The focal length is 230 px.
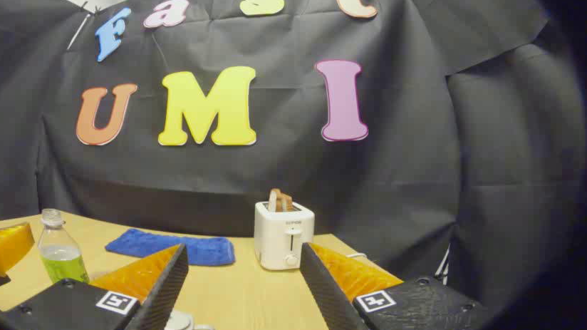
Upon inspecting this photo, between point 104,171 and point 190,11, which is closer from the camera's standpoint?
point 104,171

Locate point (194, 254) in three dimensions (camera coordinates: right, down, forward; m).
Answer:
(-0.249, 0.277, 0.520)

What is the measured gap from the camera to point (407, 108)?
724 mm

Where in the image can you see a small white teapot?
(185, 329)

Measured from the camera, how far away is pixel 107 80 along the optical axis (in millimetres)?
680

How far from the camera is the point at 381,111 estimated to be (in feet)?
2.38

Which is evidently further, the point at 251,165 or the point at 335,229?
the point at 335,229

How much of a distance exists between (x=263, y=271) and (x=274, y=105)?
0.57m

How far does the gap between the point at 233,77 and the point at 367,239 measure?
0.81 metres

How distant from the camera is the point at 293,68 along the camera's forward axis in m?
0.74

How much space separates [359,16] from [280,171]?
2.632ft

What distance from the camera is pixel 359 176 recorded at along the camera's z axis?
2.427ft

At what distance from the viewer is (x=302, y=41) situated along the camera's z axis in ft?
2.46

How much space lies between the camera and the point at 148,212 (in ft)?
2.19

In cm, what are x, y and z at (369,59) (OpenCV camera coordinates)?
(30.0, -42.1, 72.1)

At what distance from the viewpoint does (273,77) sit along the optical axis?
0.73 metres

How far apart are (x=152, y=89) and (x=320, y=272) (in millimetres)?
898
